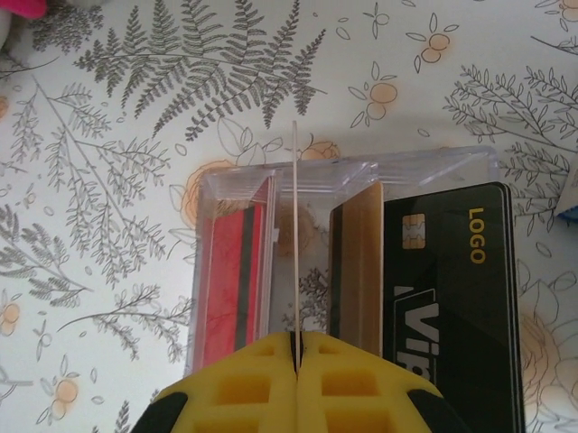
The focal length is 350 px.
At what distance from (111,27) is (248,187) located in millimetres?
147

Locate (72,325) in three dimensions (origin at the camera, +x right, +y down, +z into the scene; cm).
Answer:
(-11.9, 5.9, 19.0)

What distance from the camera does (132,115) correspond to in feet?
0.674

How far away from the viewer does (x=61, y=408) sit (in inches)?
7.19

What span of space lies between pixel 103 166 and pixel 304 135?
0.391 ft

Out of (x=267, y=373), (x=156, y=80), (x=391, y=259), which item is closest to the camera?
(x=267, y=373)

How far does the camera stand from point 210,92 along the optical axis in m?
0.196

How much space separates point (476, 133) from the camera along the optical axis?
0.530 ft

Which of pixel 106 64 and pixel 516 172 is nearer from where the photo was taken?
pixel 516 172

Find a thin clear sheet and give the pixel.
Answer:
[295, 225]

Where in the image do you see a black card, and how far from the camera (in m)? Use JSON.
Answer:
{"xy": [452, 298], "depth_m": 0.096}

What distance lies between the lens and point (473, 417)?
89 mm

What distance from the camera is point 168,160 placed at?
7.67 inches

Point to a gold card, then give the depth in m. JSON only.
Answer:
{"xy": [357, 262], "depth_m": 0.115}

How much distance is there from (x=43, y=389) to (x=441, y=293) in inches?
8.20

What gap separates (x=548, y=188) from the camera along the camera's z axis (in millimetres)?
151

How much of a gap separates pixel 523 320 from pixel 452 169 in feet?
0.231

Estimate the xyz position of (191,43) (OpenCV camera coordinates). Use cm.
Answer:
(-5.8, -10.1, 20.5)

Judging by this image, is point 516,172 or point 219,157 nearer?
point 516,172

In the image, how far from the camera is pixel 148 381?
175 millimetres
